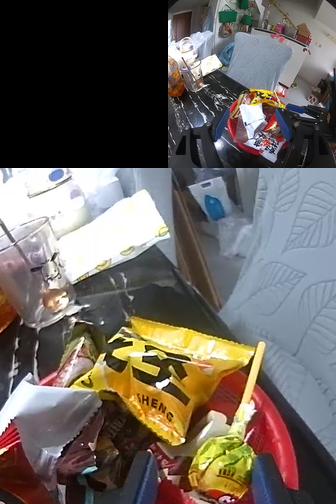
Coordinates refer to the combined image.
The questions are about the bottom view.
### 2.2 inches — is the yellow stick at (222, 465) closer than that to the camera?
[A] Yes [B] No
[B]

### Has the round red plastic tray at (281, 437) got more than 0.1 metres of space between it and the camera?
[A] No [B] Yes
[B]

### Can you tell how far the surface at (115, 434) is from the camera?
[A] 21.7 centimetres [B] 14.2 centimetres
[B]

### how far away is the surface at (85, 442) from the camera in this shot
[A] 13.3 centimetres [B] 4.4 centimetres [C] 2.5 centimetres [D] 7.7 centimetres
[A]

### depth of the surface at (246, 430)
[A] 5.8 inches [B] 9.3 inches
[A]

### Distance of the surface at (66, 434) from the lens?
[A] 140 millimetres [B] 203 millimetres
[A]

